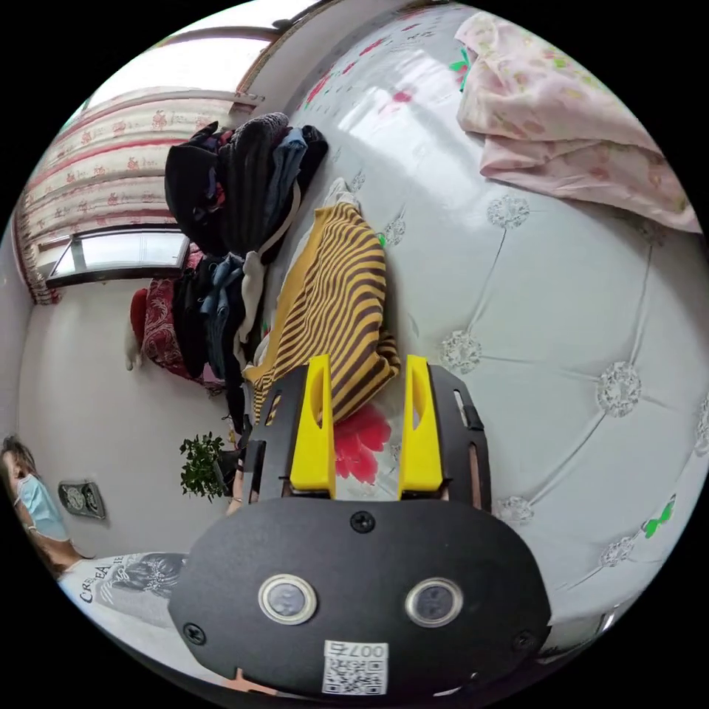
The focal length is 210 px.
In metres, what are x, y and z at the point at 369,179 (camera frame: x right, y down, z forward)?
(0.022, -0.238, 0.209)

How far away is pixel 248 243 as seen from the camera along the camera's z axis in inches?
17.73

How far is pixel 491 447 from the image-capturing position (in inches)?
4.75

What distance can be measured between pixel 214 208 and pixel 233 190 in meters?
0.068

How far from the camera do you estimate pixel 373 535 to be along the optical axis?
0.133 feet

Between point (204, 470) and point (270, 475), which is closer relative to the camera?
point (270, 475)

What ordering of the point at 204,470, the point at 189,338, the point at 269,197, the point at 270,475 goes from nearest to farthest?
1. the point at 270,475
2. the point at 269,197
3. the point at 189,338
4. the point at 204,470

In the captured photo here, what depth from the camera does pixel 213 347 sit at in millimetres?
603

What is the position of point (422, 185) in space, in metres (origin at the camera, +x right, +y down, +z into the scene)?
(0.068, -0.173, 0.152)

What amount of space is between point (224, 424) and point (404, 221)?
167.0 centimetres

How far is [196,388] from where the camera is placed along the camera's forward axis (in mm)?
1353

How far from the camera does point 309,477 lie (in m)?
0.061

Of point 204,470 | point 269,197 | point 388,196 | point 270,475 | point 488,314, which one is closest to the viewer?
point 270,475

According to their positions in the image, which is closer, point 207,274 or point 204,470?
point 207,274

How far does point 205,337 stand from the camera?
0.568 m

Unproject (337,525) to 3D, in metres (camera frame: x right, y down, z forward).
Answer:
(-0.004, 0.042, 0.043)

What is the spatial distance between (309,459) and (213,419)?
168.4cm

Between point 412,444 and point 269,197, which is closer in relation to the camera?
point 412,444

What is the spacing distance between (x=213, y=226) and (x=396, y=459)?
61.6 cm

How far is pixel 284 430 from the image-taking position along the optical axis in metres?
0.076

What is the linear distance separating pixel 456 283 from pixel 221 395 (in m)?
1.729

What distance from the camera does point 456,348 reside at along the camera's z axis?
0.144 metres

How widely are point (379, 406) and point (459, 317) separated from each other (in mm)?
115
